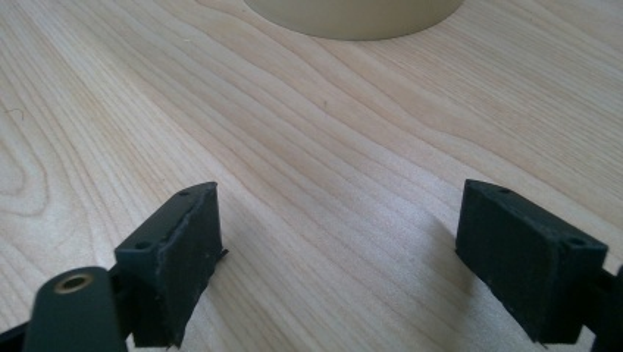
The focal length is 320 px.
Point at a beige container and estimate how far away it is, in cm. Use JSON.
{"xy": [353, 19], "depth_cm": 14.2}
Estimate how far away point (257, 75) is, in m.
0.140
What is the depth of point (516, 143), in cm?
12.2
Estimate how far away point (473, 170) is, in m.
0.116
